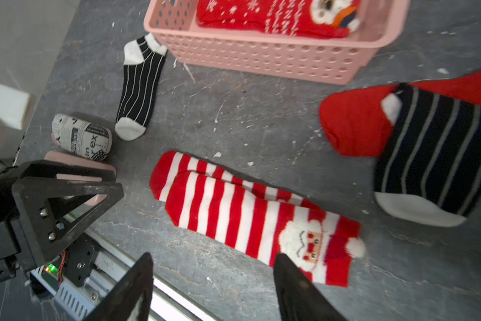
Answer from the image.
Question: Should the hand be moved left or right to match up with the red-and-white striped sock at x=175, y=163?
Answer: left

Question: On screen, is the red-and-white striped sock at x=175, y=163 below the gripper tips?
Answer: no

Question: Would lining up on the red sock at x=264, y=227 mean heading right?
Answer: yes

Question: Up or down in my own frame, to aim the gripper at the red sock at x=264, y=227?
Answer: down

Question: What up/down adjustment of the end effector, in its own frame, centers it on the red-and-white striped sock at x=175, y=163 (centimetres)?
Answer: 5.5 down

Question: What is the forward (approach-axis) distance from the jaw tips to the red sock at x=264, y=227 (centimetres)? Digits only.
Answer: 11.2

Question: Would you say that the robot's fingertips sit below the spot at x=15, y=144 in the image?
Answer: yes

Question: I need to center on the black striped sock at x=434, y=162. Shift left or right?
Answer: right

